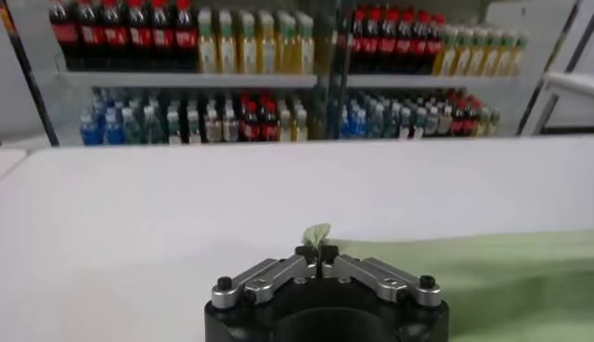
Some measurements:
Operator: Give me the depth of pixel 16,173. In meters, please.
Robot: 0.380 m or so.
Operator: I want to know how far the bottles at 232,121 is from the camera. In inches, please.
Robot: Around 46.5 in.
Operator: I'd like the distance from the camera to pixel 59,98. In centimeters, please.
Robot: Its depth is about 102.6 cm.
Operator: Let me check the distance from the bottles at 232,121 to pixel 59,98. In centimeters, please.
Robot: I get 57.7 cm.
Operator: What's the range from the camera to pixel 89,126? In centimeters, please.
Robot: I'd estimate 106.5 cm.
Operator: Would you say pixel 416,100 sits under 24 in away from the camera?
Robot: No
